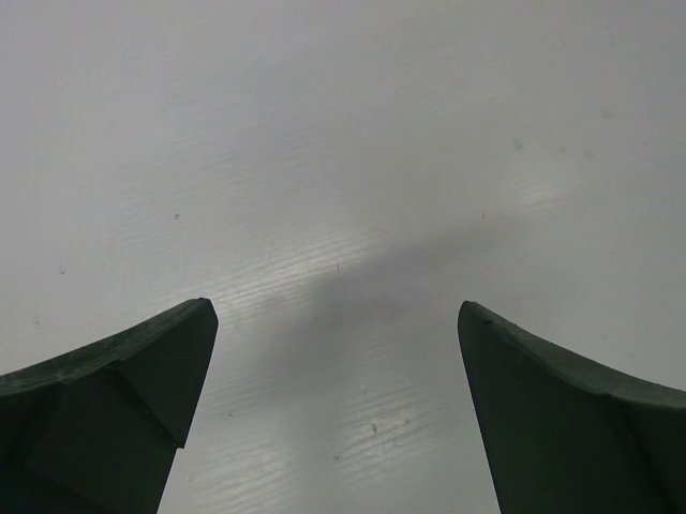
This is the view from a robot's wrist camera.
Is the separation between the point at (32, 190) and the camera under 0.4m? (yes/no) Yes.
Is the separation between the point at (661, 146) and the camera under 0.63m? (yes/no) Yes.
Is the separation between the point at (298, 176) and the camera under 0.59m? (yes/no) Yes.
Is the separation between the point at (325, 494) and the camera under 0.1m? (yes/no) No.
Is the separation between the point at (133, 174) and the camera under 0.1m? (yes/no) No.
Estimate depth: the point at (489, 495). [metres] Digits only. 0.253
